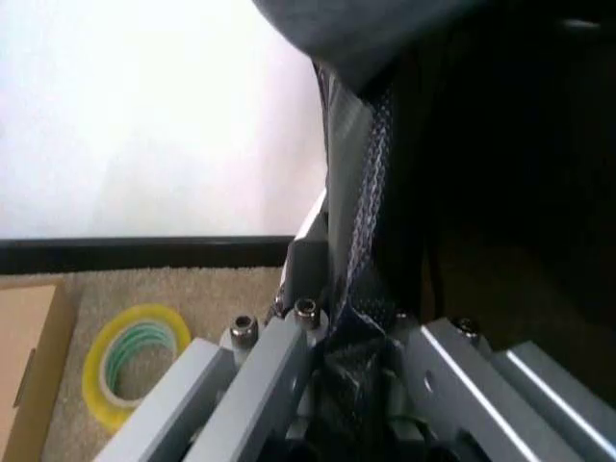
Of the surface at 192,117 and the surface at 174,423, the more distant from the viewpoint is the surface at 192,117.
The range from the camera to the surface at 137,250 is 46 cm.
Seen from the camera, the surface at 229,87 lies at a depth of 35 cm.
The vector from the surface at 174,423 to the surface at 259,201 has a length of 39 cm.
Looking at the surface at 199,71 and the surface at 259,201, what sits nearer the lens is the surface at 199,71.
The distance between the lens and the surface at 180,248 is 48 cm.
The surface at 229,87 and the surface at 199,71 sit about 3 cm from each other.
